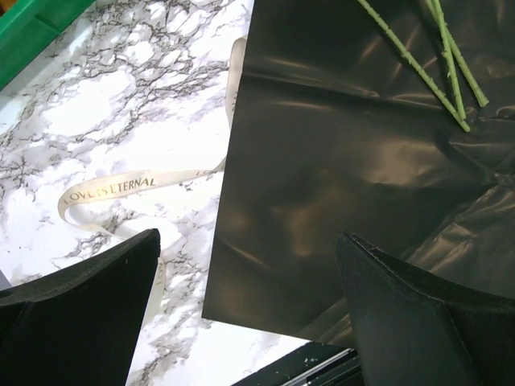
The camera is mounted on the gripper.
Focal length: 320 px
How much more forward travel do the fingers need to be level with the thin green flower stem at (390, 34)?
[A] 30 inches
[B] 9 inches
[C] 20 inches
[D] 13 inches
[B] 9 inches
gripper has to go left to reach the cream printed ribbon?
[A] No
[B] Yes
[B] Yes
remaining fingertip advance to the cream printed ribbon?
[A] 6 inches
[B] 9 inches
[A] 6 inches
